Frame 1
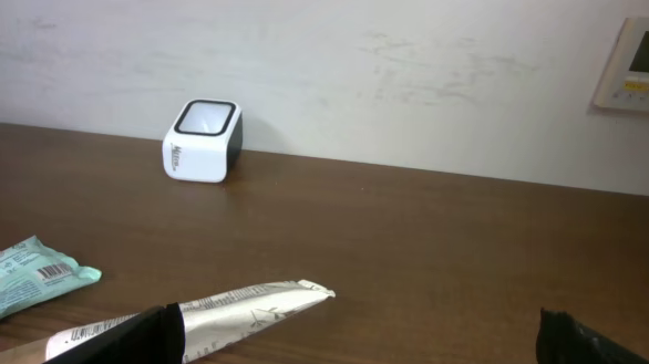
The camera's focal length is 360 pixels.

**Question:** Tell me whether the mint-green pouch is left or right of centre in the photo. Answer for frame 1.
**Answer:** Left.

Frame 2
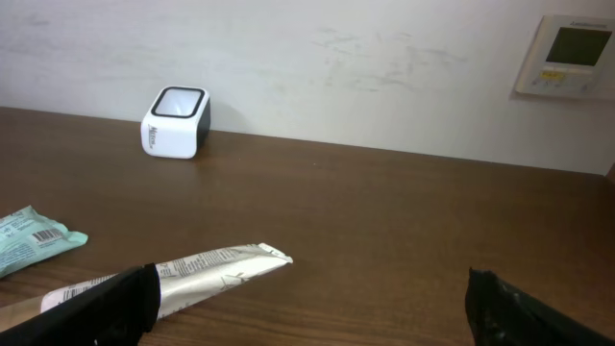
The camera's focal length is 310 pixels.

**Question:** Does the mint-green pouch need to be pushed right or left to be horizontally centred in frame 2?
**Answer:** Right.

